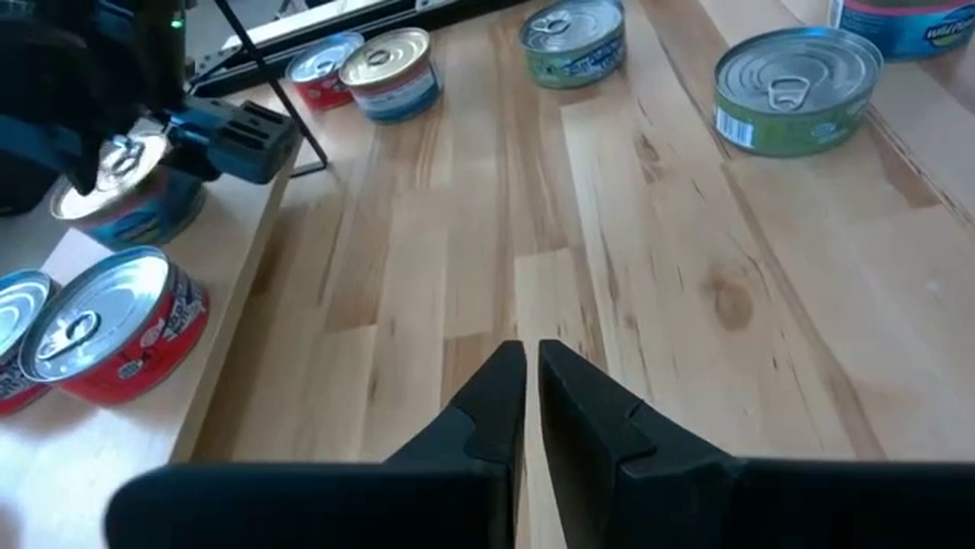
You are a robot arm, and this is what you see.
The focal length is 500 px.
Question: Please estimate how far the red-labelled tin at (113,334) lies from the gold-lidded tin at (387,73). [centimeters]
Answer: 28.0 cm.

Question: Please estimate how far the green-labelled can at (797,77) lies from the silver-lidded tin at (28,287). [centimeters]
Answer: 47.7 cm.

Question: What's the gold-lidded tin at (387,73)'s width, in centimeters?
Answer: 7.3 cm.

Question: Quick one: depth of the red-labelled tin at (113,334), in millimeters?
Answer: 248 mm.

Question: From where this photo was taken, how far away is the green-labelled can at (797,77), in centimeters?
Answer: 28.4 cm.

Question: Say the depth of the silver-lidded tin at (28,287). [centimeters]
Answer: 29.8 cm.

